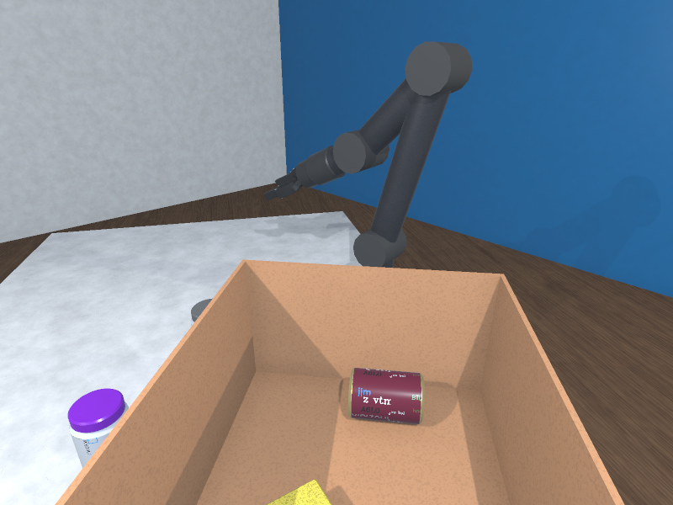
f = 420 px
(1) please estimate depth for the point at [526, 347]
Use centimeters.
Solution: I'd estimate 49.6 cm.
(2) the can located at [386, 396] vs the point at [639, 198], which is further away
Solution: The point at [639, 198] is the more distant one.
(3) Guess how far the point at [392, 497] is from the lens. Use centimeters.
Solution: Roughly 53.3 cm from the viewpoint.
(4) camera to the point at [480, 268] distance pls
Use centimeters.
Solution: Somewhere near 269.0 cm.
(5) Looking at this photo, what's the depth of the point at [253, 395], in centimeters?
Solution: 69.8 cm.
